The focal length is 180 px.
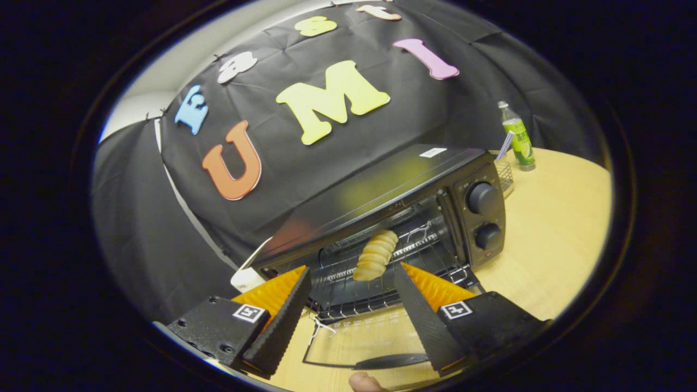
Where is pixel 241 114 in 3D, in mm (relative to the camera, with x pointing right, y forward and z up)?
(-464, 549, 425)

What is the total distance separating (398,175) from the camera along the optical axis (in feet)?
0.67

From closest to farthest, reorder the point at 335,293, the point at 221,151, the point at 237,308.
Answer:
the point at 237,308 < the point at 335,293 < the point at 221,151

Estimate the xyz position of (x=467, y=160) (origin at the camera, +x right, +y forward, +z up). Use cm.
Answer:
(10.1, 13.0, 4.3)

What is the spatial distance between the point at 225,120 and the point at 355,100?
0.57 m

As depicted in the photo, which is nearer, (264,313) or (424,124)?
(264,313)

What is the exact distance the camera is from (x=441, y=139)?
50.0 centimetres

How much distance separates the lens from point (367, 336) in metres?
0.19

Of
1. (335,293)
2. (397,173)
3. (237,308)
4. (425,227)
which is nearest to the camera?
(237,308)

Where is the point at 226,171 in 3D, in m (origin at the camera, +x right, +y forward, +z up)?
(-0.519, 0.591, 0.148)

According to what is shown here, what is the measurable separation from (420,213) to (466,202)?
19.7 centimetres

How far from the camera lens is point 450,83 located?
17.20 inches

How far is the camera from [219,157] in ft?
1.91

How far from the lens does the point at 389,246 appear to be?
0.841 ft

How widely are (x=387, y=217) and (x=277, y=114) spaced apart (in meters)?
0.64

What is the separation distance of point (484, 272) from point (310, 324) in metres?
0.32

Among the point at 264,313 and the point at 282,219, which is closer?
the point at 264,313

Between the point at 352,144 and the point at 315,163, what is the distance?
141mm

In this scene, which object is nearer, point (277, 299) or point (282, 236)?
point (277, 299)

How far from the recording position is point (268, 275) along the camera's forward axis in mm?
198

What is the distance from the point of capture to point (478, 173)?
130 mm

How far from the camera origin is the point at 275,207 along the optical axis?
0.60 metres

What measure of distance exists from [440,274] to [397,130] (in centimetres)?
48.2
